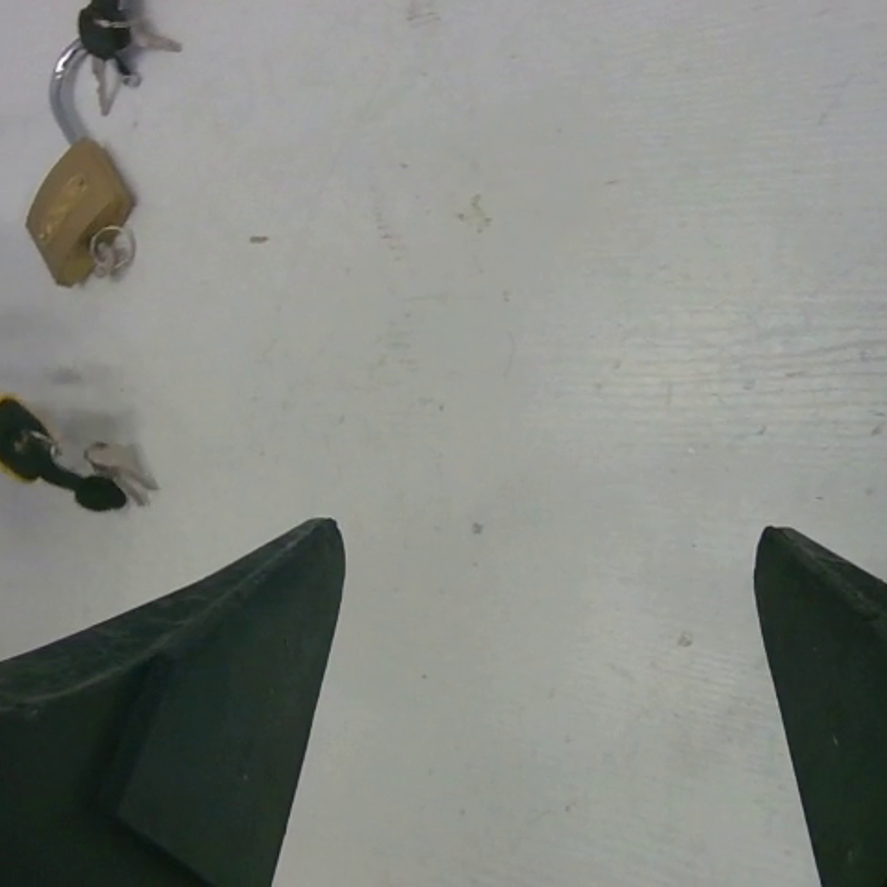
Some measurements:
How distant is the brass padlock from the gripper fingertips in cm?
40.6
